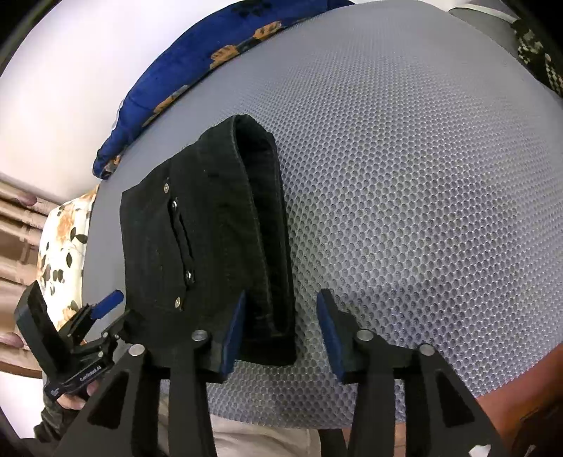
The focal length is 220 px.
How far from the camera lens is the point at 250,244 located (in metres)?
0.127

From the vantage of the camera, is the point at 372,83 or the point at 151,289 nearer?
the point at 372,83

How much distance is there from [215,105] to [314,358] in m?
0.347

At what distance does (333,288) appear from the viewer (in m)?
0.141

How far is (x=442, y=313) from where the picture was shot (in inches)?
4.02

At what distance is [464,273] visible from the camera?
0.329 feet

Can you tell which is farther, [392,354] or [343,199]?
[343,199]

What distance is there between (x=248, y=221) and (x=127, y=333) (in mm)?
188

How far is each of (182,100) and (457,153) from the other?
485 mm

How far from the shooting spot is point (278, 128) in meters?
0.202

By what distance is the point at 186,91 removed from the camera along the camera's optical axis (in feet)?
1.219

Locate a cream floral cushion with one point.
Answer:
[63,253]

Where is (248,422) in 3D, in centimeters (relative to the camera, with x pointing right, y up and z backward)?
(-2.8, -16.6, -13.9)

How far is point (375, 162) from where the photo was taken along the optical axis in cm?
14.6

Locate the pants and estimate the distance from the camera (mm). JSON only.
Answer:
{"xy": [211, 246], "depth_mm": 147}

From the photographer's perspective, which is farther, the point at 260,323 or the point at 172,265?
the point at 172,265

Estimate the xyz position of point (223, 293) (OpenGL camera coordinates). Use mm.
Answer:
(-39, -38, -140)

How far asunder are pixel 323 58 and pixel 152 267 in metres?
0.321

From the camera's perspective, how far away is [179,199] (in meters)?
0.166
